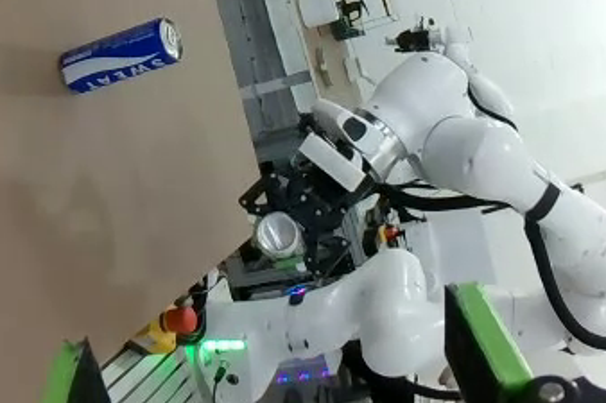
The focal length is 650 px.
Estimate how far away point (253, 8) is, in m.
4.478
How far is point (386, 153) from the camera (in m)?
0.761
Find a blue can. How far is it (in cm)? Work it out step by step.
Location: (117, 58)
Edge pixels: (63, 78), (177, 36)
Size in pixels = sqrt((177 - 63)^2 + (78 - 36)^2) = 121 px
Real size ≈ 13.9 cm
Distance from the camera = focal length * real size / size in pixels = 650 * 13.9 / 121 = 74.7 cm
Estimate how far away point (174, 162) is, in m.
0.965
